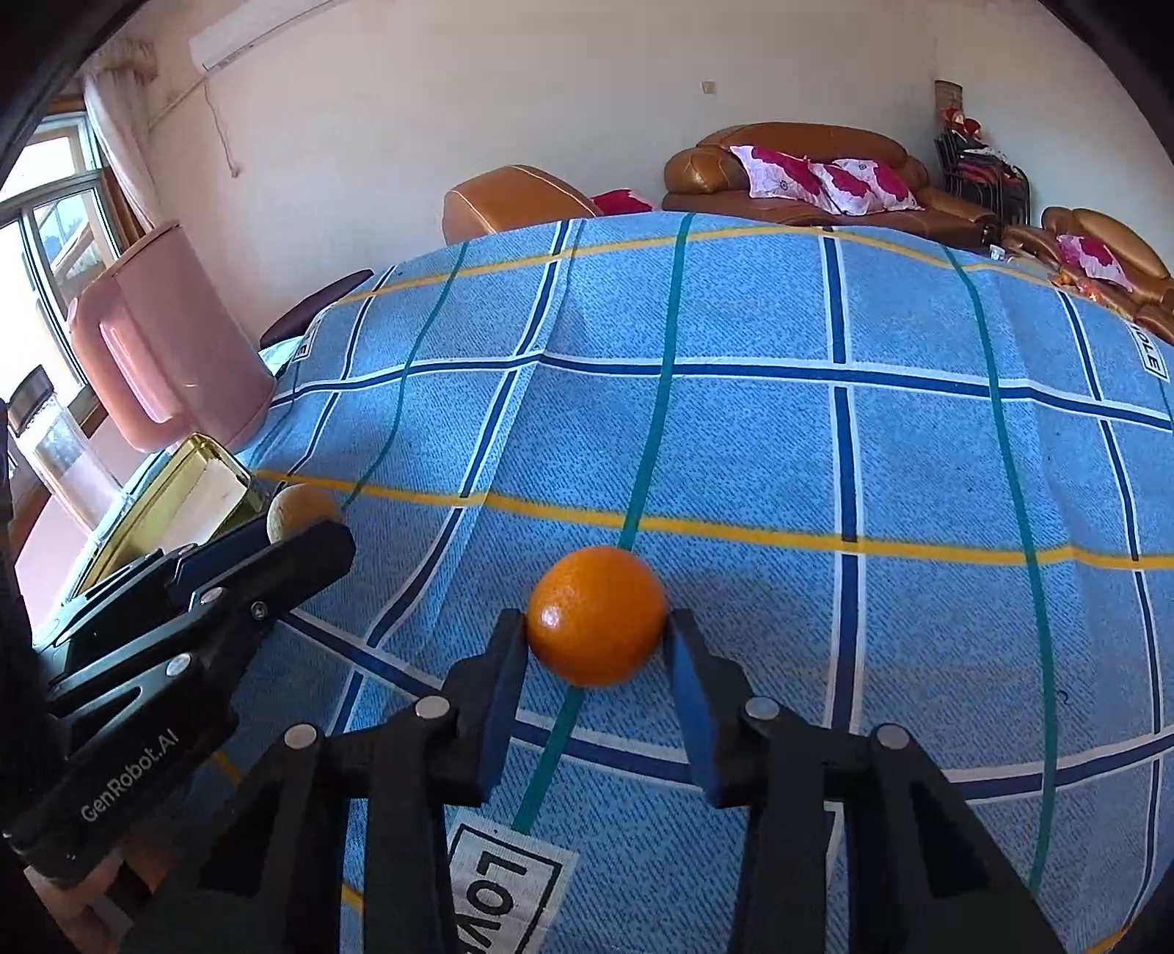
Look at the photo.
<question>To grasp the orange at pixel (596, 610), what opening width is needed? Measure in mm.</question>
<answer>34</answer>
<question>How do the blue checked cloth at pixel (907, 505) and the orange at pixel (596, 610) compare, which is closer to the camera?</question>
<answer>orange</answer>
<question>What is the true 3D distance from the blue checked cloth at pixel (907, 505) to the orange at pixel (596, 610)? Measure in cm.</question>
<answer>11.7</answer>
